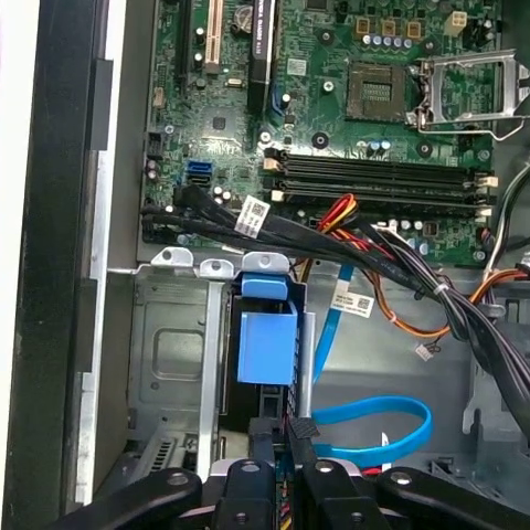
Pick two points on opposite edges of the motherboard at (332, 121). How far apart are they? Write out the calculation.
Actual size ≈ 23.1 cm
Opposite edges: (150, 106), (485, 134)
Size in pixels = sqrt((485 - 150)^2 + (134 - 106)^2) = 336 px
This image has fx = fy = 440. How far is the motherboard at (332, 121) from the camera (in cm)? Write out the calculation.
Distance = focal length * actual size / size in pixels = 440 * 23.1 / 336 = 30.2 cm
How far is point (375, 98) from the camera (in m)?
0.313
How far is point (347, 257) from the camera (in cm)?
24.5
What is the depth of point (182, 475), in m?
0.107
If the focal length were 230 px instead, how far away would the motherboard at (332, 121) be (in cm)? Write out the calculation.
Distance = focal length * actual size / size in pixels = 230 * 23.1 / 336 = 15.8 cm
